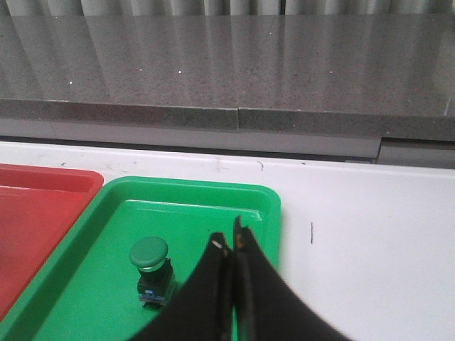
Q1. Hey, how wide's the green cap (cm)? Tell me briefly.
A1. I'd put it at 3.6 centimeters.

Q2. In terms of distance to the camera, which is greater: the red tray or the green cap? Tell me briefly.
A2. The red tray is further away.

